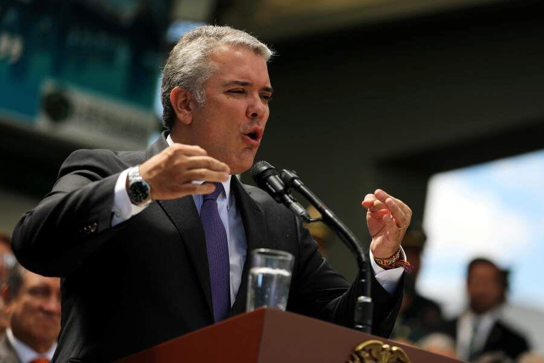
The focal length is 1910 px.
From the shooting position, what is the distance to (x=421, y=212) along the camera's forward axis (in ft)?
54.3

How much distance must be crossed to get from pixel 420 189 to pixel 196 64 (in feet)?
37.0

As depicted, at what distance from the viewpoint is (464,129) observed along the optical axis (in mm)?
15211

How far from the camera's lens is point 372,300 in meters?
4.66

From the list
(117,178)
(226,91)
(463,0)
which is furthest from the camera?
(463,0)

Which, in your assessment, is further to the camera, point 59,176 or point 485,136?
point 485,136

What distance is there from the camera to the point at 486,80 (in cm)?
1501

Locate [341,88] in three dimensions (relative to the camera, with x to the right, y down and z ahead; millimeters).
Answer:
(621, -825, 17031)

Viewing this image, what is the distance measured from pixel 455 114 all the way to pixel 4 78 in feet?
13.3

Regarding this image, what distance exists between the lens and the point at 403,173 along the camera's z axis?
54.6 feet

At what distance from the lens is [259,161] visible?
4.94 metres

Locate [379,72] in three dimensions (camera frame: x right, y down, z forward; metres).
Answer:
(0.93, -0.94, 16.45)

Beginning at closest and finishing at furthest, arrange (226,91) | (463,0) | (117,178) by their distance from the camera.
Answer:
1. (117,178)
2. (226,91)
3. (463,0)

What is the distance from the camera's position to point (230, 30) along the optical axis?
5.54m

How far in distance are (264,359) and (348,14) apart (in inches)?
496

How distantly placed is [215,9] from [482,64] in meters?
3.44

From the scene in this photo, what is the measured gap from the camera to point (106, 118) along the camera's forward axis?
567 inches

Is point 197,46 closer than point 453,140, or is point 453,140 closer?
point 197,46

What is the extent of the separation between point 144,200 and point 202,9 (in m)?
12.3

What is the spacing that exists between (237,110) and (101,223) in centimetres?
114

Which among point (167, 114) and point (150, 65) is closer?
point (167, 114)

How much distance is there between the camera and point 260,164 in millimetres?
4805

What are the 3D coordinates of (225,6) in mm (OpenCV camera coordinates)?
(-430, -1628, 17812)
